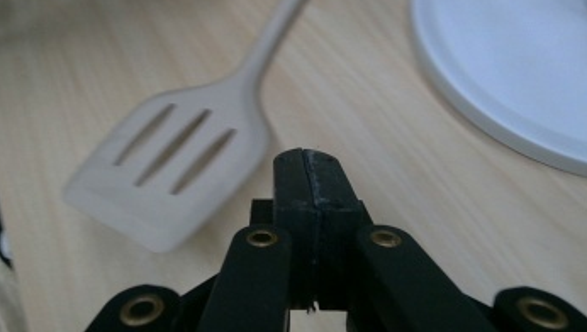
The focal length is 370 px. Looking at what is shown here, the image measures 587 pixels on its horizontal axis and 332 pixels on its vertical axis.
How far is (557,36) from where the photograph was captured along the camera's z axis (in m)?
0.212

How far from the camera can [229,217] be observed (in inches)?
7.68

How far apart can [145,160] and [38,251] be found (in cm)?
8.9

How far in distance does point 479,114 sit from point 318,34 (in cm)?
10.6

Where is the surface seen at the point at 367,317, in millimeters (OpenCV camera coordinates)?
(14, 29, 71)

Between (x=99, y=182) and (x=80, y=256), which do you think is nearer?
(x=99, y=182)

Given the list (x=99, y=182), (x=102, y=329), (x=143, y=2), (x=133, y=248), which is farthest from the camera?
(x=143, y=2)

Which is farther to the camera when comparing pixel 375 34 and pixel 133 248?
pixel 375 34

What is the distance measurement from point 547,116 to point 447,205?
6.9 cm

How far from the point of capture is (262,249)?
0.218 ft

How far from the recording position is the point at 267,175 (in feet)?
0.668

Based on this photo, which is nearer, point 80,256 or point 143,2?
point 80,256

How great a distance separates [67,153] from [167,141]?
84mm

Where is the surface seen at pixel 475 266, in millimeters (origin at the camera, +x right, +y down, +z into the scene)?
(86, 48, 180)

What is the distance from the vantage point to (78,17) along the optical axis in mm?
257

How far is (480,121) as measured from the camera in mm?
200

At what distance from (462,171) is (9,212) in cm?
25.6

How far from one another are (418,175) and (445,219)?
26 mm

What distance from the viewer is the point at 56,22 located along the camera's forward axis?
0.257 metres

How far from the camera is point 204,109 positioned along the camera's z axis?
19.6 cm

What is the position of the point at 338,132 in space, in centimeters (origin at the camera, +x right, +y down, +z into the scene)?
(2.5, -1.9, 20.9)

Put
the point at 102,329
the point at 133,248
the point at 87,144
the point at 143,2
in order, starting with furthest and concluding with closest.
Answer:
1. the point at 143,2
2. the point at 87,144
3. the point at 133,248
4. the point at 102,329

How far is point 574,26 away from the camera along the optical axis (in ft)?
0.700
